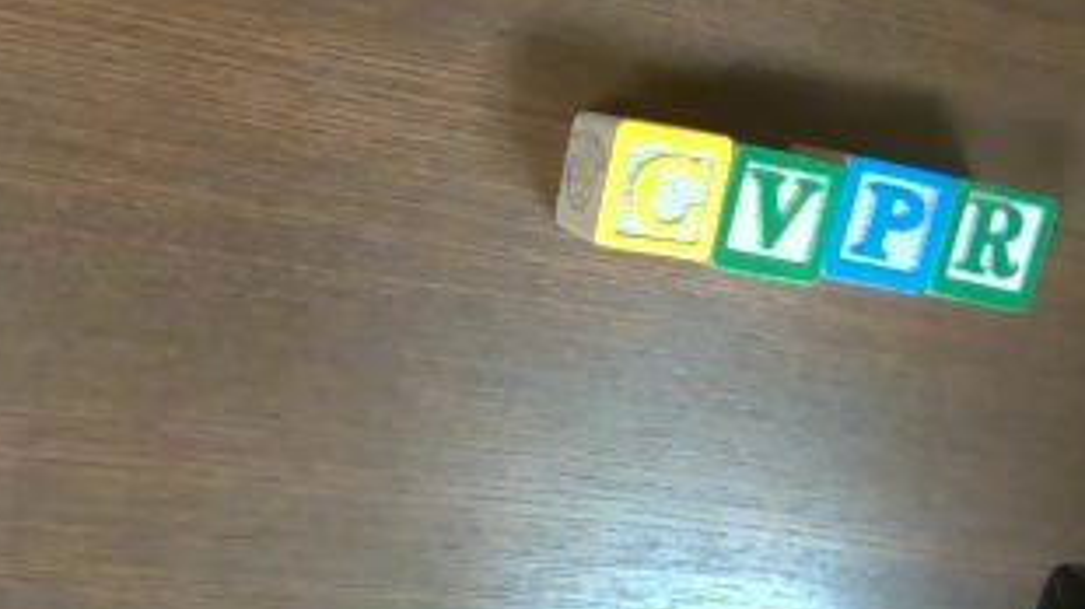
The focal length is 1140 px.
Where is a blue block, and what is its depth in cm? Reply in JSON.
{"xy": [901, 201], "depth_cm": 27.6}
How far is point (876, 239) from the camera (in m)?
0.28
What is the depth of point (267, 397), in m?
0.29
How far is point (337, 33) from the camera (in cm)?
27.4
